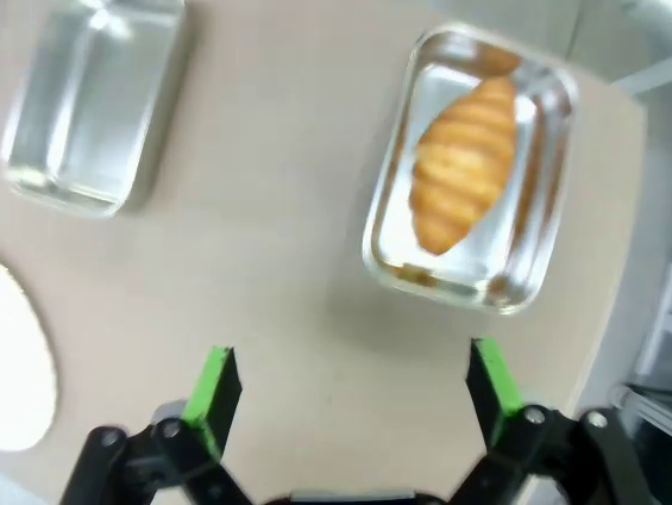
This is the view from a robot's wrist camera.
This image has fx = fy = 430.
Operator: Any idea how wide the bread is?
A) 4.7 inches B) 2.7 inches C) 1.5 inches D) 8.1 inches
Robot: B)
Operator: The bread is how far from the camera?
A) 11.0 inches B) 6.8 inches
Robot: A)
